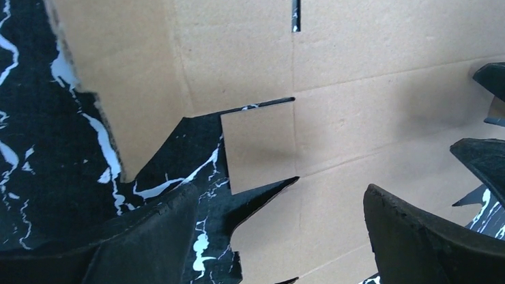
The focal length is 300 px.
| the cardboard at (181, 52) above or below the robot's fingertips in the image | Above. |
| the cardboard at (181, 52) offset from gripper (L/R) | Left by 38 millimetres. |
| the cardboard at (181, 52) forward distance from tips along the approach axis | 24 millimetres. |
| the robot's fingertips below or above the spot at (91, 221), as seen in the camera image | Above. |
